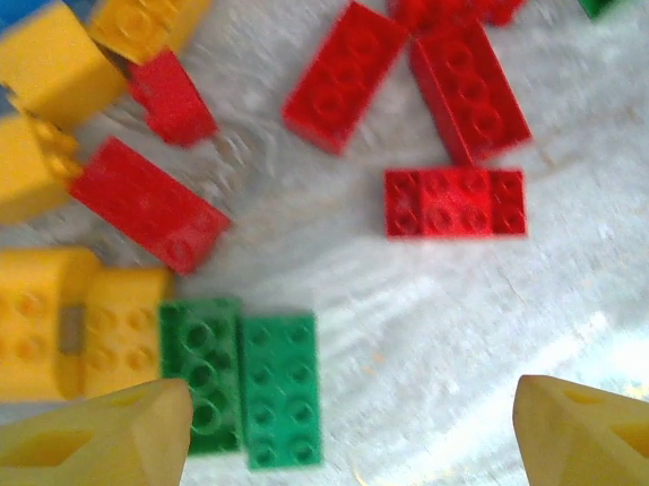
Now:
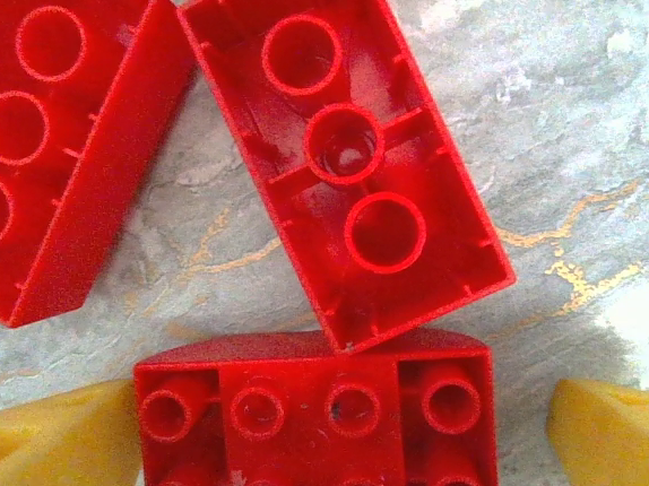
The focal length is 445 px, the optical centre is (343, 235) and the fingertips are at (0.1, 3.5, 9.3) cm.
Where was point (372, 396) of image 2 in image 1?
[484, 180]
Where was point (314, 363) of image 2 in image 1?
[460, 168]
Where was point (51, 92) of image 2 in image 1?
[360, 62]
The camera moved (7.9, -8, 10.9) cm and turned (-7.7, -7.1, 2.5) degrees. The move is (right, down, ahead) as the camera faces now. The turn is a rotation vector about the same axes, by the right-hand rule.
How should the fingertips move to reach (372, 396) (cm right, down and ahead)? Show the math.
Match in image 1: (484, 180)
Lens distortion: small
With the camera's turn undone = (484, 180) rotated by (7.7, 7.1, -2.5) degrees = (548, 106)
Disparity in y = 106 - 396 = -290 px
Pixels from centre = 106 - 235 = -129 px
Depth = (focal length * move down - pixels from centre * move ahead) / disparity = (445 * (-8) - (-129) * 10.9) / (-290) = (-3560 - (-1406.1)) / (-290) = -2153.9 / (-290) = 7.4 cm
Right of the camera = (x - centre x) * depth / focal length = (372 - 343) * 7.4 / 445 = 0.5 cm
Down from the camera = (y - centre y) * depth / focal length = (396 - 235) * 7.4 / 445 = 2.7 cm
From the fingertips = (right, down, depth) - fingertips = (0.5, 2.7, 7.4) - (0.1, 3.5, 9.3) = (0.4, -0.8, -1.9) cm
If I closed now, would that point be between the fingertips? maybe
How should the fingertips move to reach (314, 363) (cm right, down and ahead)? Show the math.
Match in image 1: (460, 168)
Lens distortion: small
With the camera's turn undone = (460, 168) rotated by (7.7, 7.1, -2.5) degrees = (521, 94)
Disparity in y = 94 - 363 = -269 px
Pixels from centre = 94 - 235 = -141 px
Depth = (focal length * move down - pixels from centre * move ahead) / disparity = (445 * (-8) - (-141) * 10.9) / (-269) = (-3560 - (-1536.9)) / (-269) = -2023.1 / (-269) = 7.5 cm
Right of the camera = (x - centre x) * depth / focal length = (314 - 343) * 7.5 / 445 = -0.5 cm
Down from the camera = (y - centre y) * depth / focal length = (363 - 235) * 7.5 / 445 = 2.2 cm
From the fingertips = (right, down, depth) - fingertips = (-0.5, 2.2, 7.5) - (0.1, 3.5, 9.3) = (-0.6, -1.3, -1.8) cm
If I closed now, would that point be between the fingertips? no
